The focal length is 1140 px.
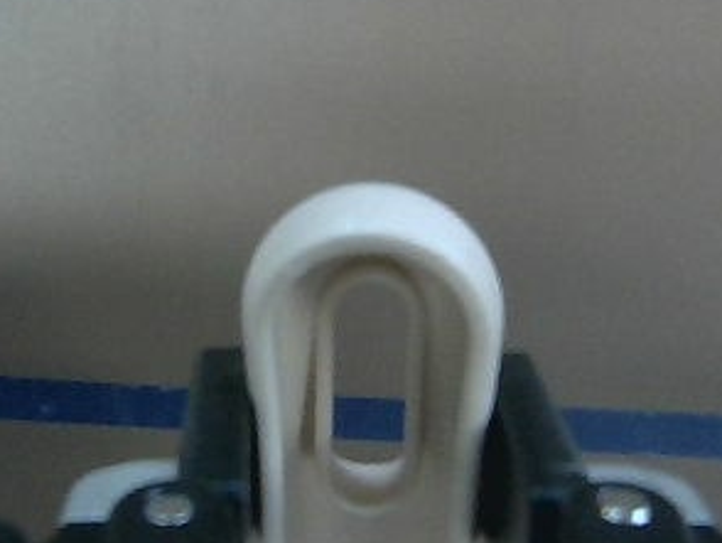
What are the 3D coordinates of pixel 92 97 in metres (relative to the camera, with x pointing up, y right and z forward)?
(0.038, -0.059, 0.245)

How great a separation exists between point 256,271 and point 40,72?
127 millimetres

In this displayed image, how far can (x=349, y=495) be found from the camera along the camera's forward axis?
0.161 m

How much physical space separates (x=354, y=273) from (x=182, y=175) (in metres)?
0.113

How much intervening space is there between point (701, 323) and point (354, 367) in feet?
0.248

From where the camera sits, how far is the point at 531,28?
9.59 inches

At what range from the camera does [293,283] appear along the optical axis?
0.454 feet

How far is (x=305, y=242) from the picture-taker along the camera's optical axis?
0.442 feet

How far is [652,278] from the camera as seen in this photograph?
0.827 feet

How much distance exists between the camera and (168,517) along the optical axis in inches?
4.26

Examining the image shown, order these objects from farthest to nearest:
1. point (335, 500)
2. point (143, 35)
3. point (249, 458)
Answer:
1. point (143, 35)
2. point (335, 500)
3. point (249, 458)

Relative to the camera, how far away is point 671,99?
0.246m

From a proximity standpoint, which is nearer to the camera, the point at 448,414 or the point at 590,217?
the point at 448,414

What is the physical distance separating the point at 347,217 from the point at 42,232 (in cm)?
13.3

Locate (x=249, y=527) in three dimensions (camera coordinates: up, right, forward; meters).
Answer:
(-0.029, -0.013, 0.131)

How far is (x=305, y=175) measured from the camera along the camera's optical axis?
0.249 meters

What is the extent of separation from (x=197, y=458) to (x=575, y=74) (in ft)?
0.491

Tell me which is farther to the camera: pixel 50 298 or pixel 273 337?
pixel 50 298

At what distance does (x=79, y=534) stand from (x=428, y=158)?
0.150 m

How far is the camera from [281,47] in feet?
0.802

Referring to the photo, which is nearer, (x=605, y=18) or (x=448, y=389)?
(x=448, y=389)

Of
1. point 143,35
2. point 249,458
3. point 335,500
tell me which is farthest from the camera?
point 143,35

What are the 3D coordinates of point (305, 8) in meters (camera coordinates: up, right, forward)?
(0.057, -0.012, 0.243)
